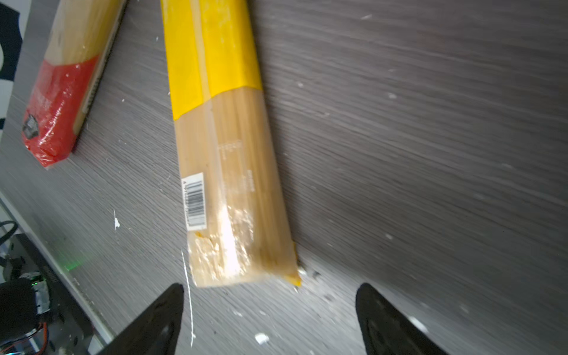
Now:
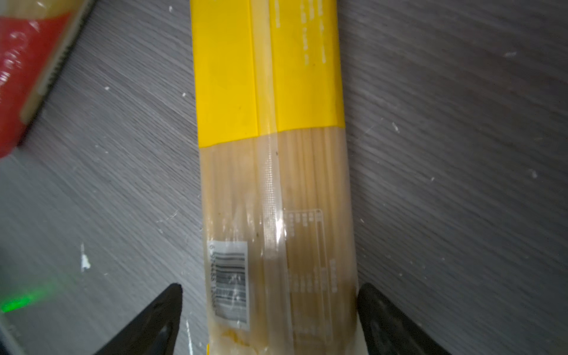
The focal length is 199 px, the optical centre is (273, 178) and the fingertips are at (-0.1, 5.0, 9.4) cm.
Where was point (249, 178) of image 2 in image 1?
[200, 131]
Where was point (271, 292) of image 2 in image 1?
[216, 198]
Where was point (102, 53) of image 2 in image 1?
[118, 78]
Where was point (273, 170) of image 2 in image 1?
[211, 121]
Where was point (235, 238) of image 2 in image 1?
[196, 172]
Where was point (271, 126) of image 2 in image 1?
[207, 95]
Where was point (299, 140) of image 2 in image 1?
[224, 99]
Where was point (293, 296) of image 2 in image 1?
[228, 198]
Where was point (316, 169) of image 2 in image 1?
[236, 115]
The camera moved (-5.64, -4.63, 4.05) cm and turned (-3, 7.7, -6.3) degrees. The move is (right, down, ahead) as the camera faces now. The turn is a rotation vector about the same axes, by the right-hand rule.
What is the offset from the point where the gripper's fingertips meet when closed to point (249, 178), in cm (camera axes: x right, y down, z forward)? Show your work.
In image 1: (200, 131)
Lens distortion: small
With the camera's turn undone = (200, 131) rotated by (3, -7.7, 6.3) degrees = (173, 107)
Disparity in x = 173 - 249 = -76 px
Pixels from centre = 173 - 273 = -100 px
Depth = (focal length * move right - pixels from centre * move ahead) / disparity = (199 * (-5.64) - (-100) * 4.05) / (-76) = (-1122.36 - (-405)) / (-76) = -717.36 / (-76) = 9.4 cm
Right of the camera = (x - centre x) * depth / focal length = (249 - 273) * 9.4 / 199 = -1.1 cm
Down from the camera = (y - centre y) * depth / focal length = (178 - 178) * 9.4 / 199 = 0.0 cm
From the fingertips = (right, down, depth) - fingertips = (-1.1, 0.0, 9.4) - (-0.1, 5.0, 9.4) = (-1.0, -5.0, 0.0) cm
Is that point where the fingertips would close? no
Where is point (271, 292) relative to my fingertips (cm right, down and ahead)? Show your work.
In image 1: (216, 198)
Lens distortion: small
With the camera's turn undone = (216, 198) rotated by (3, -7.7, 6.3) degrees = (185, 180)
Disparity in y = 180 - 292 = -112 px
Pixels from centre = 180 - 178 = 2 px
Depth = (focal length * move down - pixels from centre * move ahead) / disparity = (199 * (-4.63) - 2 * 4.05) / (-112) = (-921.37 - 8.1) / (-112) = -929.47 / (-112) = 8.3 cm
Right of the camera ~ -0.1 cm
Down from the camera ~ 4.5 cm
From the fingertips = (right, down, depth) - fingertips = (-0.1, 4.5, 8.3) - (-0.1, 5.0, 9.4) = (0.0, -0.5, -1.1) cm
Is that point where the fingertips would close? maybe
